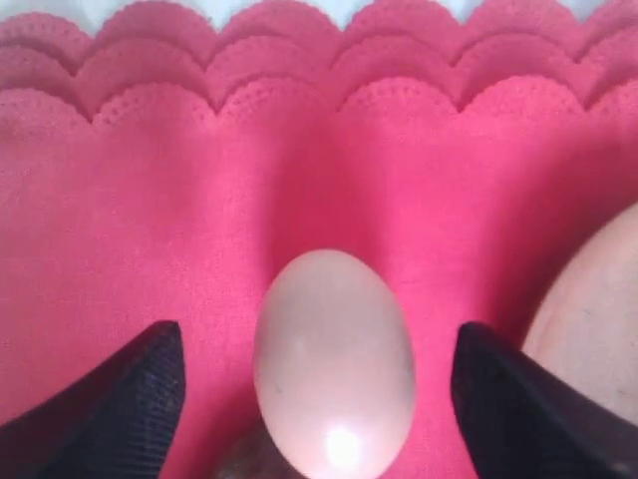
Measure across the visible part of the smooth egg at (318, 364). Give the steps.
Actual span ≈ 3.8 cm
Endpoints: (254, 364), (413, 364)
Span in pixels = 413 − 254 = 159 px
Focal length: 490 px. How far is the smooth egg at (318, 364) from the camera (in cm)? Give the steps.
Distance = focal length × actual span ÷ span in pixels = 490 × 3.8 ÷ 159 = 11.7 cm
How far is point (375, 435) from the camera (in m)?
0.107
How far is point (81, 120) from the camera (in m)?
0.145
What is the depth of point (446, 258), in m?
0.150
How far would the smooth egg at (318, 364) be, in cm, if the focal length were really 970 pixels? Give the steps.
Distance = focal length × actual span ÷ span in pixels = 970 × 3.8 ÷ 159 = 23.2 cm
